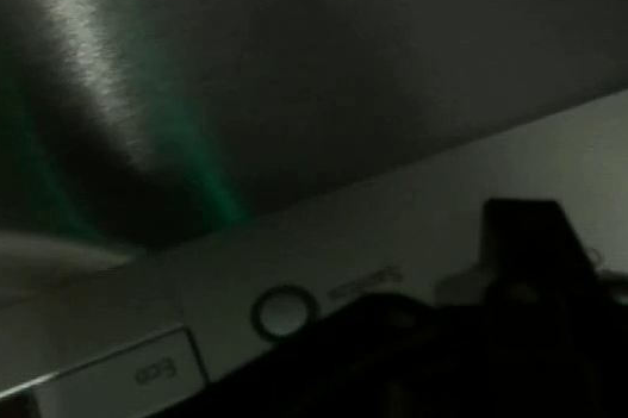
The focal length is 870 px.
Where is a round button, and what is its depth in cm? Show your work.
Position in the image: (273, 316)
Endpoints: (254, 326), (312, 296)
Size in the image = sqrt((312 - 254)**2 + (326 - 296)**2) = 65 px
Real size ~ 1.3 cm
Distance = focal length * real size / size in the image = 870 * 1.3 / 65 = 17.4 cm
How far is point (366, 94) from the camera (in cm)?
23.6
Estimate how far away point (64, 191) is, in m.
0.220
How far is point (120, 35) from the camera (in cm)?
26.2
